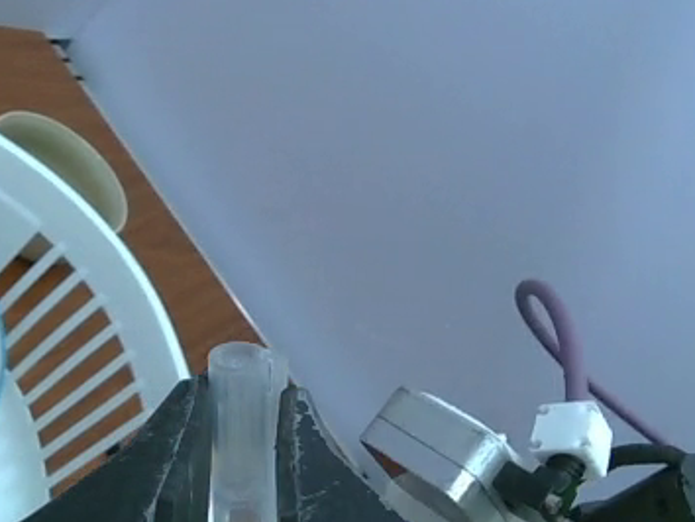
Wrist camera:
**How far from the camera would you say the spot at (694, 65) is in m? A rough figure will do.**
roughly 0.74 m

**distance the spot at (10, 103) and the spot at (330, 4)
Report lengths in m. A rough figure will do.**
roughly 0.36 m

**Taking depth into account, what's the distance between the spot at (694, 65) and the spot at (621, 8) in m? A rough figure will do.**
roughly 0.09 m

**Can you see whether the spot at (621, 8) or the spot at (315, 154) is farther from the camera?**
the spot at (315, 154)

**What's the camera's distance to the spot at (658, 393) in m? A rough figure will do.**
roughly 0.80 m

**distance camera the spot at (330, 4)
Report lengths in m. A rough figure will do.**
roughly 0.86 m

**Distance between the spot at (658, 393) and the spot at (315, 154) please
Report lengths in m. A rough figure will do.**
roughly 0.45 m

